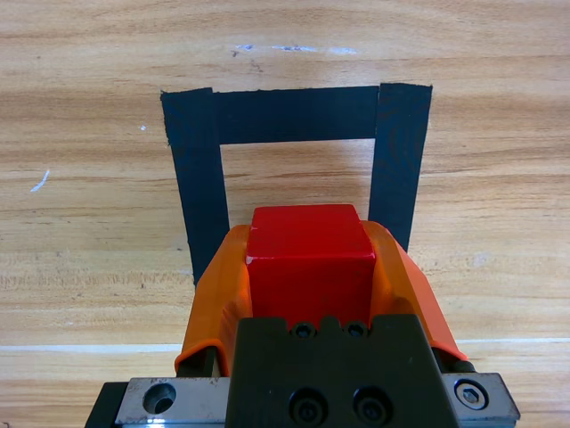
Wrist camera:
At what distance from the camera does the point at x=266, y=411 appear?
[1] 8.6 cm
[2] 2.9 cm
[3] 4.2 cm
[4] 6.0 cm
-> 4
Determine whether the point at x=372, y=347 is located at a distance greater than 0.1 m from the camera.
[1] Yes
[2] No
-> 2
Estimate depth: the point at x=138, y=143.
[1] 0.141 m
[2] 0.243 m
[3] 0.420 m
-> 1
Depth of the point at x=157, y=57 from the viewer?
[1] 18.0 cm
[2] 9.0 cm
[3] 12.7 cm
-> 3
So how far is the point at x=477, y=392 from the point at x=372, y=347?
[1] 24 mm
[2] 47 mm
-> 1
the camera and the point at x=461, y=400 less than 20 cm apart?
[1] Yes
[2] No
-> 1
